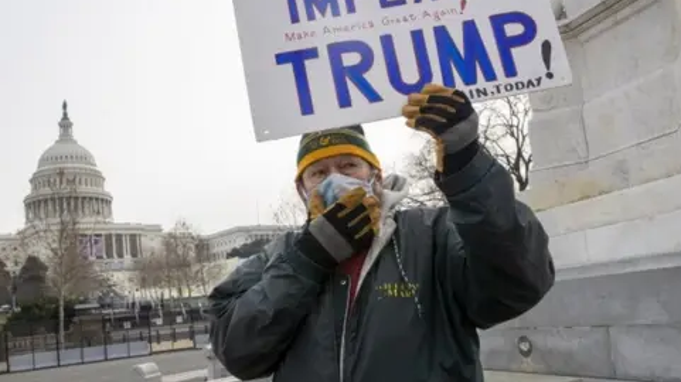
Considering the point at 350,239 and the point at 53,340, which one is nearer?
the point at 350,239

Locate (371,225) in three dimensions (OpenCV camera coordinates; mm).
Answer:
(93, 103, 1999)

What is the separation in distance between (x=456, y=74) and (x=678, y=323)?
2.01m

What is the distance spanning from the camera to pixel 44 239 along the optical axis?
6764cm

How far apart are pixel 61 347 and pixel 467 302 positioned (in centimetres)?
3316

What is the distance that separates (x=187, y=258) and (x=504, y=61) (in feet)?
234

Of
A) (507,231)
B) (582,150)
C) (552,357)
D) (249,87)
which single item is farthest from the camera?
(582,150)

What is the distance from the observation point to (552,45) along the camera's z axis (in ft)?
8.65

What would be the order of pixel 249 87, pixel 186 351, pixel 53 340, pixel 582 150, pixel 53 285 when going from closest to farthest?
1. pixel 249 87
2. pixel 582 150
3. pixel 186 351
4. pixel 53 340
5. pixel 53 285

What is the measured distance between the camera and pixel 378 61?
8.65 feet

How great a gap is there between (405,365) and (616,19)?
5113 mm

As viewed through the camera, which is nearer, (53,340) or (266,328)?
(266,328)

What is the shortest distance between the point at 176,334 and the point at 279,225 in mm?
18201

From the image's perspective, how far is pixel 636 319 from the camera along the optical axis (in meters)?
3.85

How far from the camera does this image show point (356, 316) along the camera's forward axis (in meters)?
1.96

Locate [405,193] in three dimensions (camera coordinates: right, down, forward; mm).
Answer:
(208, 7, 2151)

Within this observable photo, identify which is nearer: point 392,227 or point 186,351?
point 392,227

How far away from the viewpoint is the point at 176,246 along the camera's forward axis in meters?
72.3

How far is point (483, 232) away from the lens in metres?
1.77

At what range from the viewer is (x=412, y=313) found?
75.6 inches

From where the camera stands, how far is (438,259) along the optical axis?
203 cm

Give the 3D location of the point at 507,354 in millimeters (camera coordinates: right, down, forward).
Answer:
(1234, 1206, 4990)

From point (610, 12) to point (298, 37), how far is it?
4.24 meters
